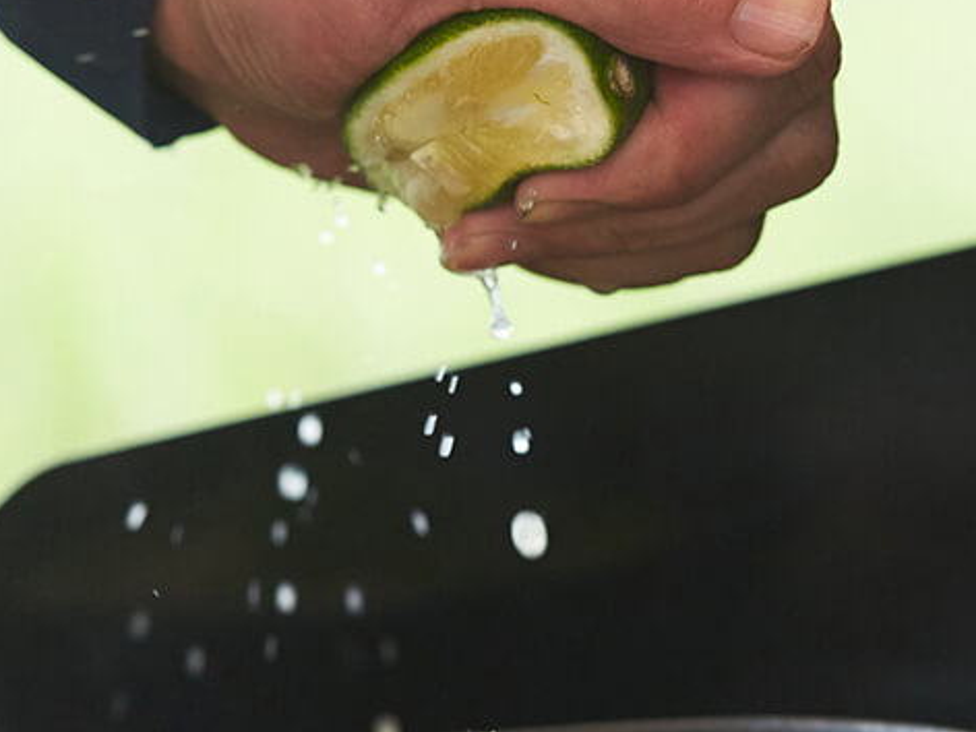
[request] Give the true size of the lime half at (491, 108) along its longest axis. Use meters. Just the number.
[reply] 0.050
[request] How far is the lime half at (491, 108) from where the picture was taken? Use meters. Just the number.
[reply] 0.571
